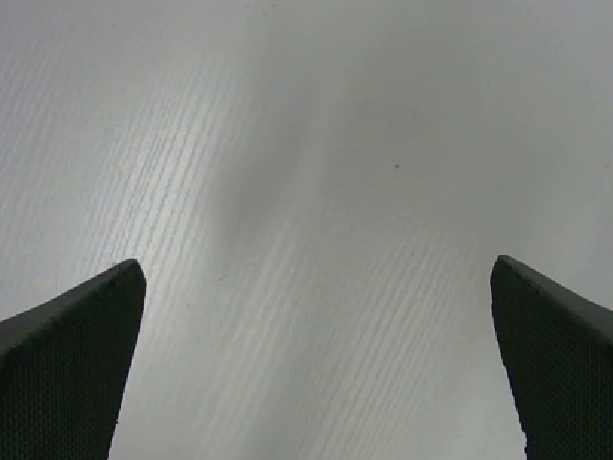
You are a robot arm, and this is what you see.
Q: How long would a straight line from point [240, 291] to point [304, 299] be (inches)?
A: 1.2 in
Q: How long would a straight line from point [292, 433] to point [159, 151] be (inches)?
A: 6.1 in
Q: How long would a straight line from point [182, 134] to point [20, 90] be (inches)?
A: 2.9 in
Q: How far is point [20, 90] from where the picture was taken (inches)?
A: 10.3 in
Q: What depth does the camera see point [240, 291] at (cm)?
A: 28.5 cm
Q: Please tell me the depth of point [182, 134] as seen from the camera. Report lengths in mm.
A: 271 mm
